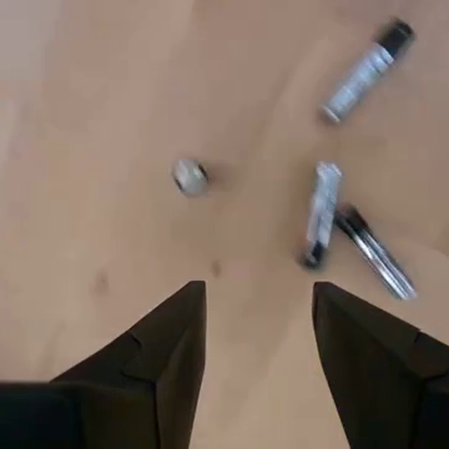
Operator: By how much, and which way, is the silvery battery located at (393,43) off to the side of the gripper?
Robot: Should be 5.0 cm to the right.
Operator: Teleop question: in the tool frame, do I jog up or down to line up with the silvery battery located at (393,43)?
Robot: Go up.
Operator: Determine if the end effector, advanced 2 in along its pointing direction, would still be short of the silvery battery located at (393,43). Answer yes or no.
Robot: yes
